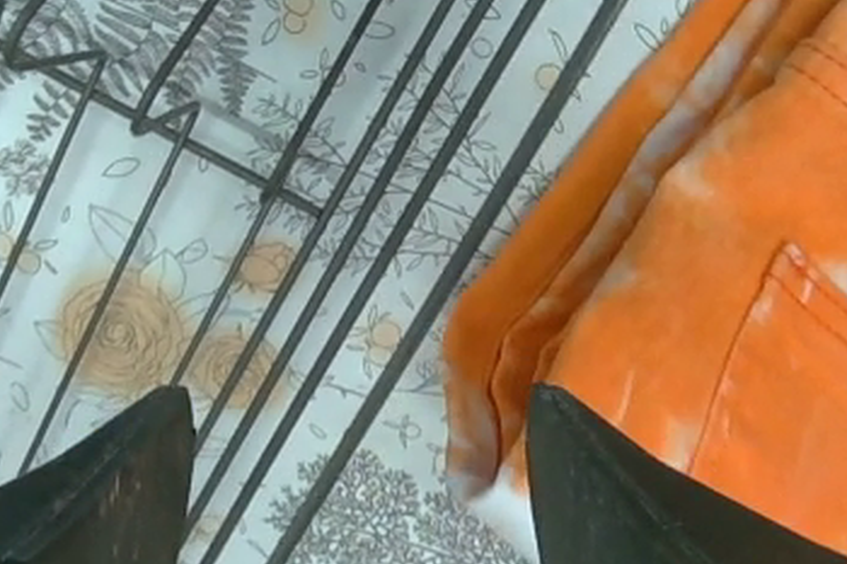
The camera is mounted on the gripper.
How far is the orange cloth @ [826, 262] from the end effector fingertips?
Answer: about 16.9 cm
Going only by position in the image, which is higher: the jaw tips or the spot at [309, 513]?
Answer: the jaw tips
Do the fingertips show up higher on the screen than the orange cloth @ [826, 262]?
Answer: no
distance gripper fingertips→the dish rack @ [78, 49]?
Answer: about 18.6 cm
